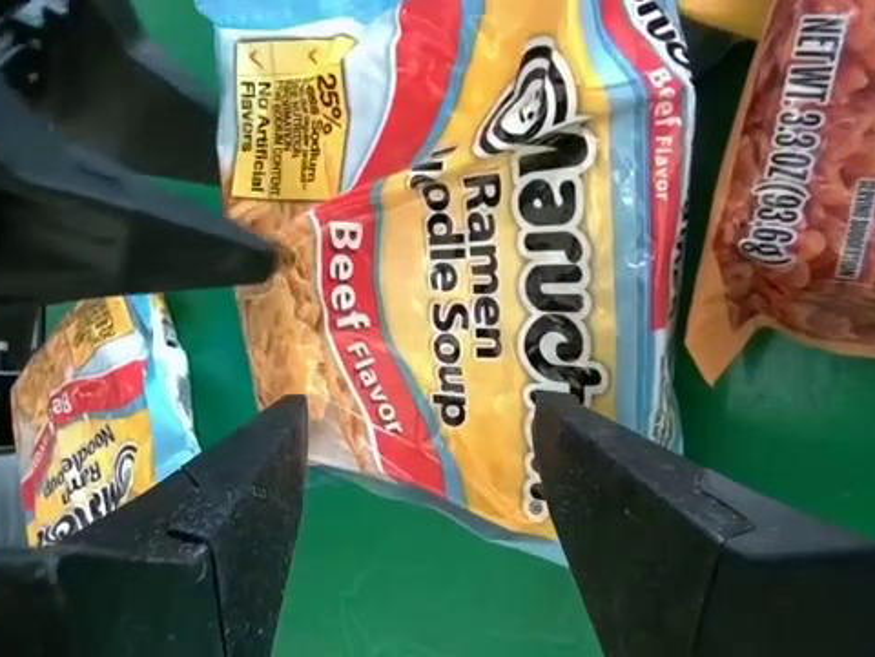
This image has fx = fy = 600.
**How far are the pincers' tips from the red packet at (x=855, y=183)?
A. 8 cm
B. 4 cm**
A. 8 cm

